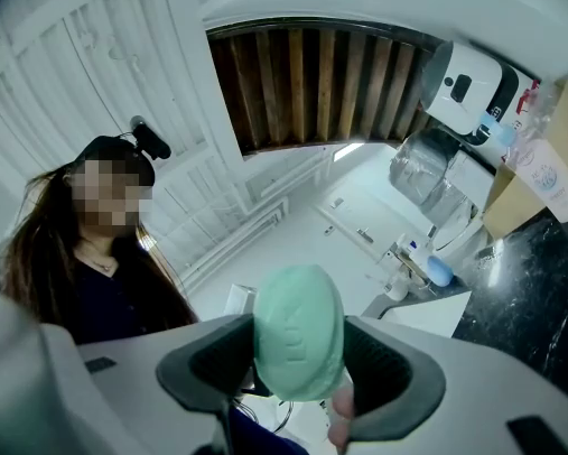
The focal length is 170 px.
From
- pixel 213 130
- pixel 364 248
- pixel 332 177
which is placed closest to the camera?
pixel 213 130

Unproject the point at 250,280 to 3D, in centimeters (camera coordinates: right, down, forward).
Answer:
(-52.2, 80.8, 249.3)

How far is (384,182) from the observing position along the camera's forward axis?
312.3cm

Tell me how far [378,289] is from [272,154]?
7.891 ft

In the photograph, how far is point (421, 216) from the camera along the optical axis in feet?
8.602

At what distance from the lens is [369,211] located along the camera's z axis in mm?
2840

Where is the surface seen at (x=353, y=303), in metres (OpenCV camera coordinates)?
(0.967, 1.070, 2.118)

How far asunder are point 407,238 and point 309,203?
277.4 cm

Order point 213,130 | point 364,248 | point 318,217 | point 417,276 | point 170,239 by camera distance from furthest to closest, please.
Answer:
point 318,217, point 364,248, point 170,239, point 213,130, point 417,276

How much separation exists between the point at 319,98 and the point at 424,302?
1958 millimetres

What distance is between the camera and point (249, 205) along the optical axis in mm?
2371

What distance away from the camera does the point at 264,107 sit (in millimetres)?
1591

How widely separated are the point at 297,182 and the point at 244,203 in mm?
999

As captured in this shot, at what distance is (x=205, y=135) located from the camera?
1.393m

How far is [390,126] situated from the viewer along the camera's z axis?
1.682 metres

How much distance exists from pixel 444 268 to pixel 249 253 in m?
2.627

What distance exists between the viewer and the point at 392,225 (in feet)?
8.618

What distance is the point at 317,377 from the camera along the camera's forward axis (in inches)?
3.21

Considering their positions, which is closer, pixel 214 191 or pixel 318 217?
pixel 214 191

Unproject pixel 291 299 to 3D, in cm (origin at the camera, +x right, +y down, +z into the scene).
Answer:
(0.4, 4.5, 9.9)

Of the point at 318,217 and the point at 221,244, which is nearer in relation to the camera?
the point at 221,244

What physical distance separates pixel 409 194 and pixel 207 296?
2.933 m

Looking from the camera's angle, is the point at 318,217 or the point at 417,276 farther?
the point at 318,217
